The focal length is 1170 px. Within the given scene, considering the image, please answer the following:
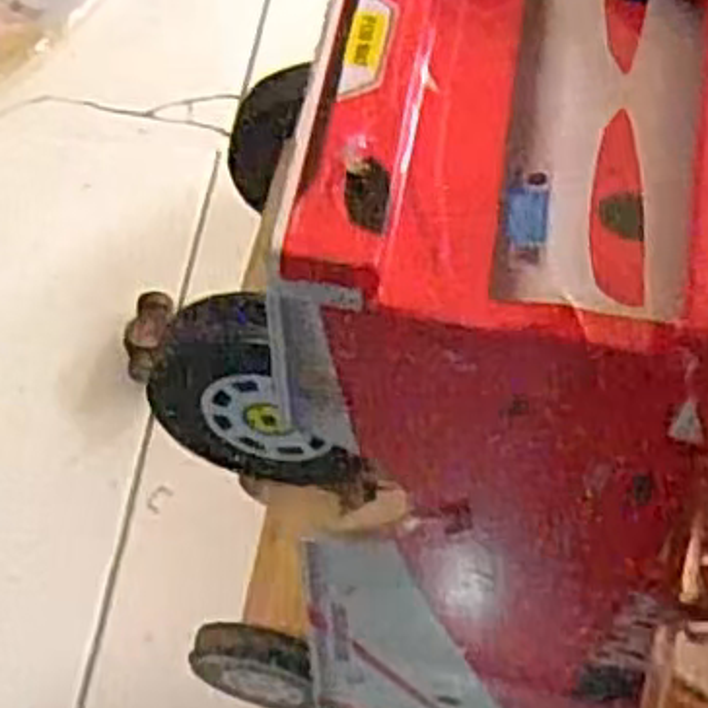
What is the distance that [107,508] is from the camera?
0.562m

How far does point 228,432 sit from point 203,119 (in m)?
0.489

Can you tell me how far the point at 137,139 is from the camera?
696 mm

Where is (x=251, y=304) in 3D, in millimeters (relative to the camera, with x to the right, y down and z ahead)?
(-20, -10, 232)

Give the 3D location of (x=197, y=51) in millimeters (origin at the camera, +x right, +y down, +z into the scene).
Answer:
(-101, -196, 734)

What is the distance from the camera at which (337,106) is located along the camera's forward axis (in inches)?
7.69

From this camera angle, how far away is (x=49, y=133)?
686 mm

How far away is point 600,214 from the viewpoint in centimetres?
19.0

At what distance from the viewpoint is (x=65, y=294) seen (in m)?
0.619

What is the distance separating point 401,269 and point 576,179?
3.5 cm

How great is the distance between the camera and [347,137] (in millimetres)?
192

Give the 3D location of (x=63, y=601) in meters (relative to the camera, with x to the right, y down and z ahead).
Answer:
(-0.132, 0.111, 0.538)

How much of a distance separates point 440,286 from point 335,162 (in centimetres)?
2.7

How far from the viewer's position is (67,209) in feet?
2.135

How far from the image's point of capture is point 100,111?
0.705 meters
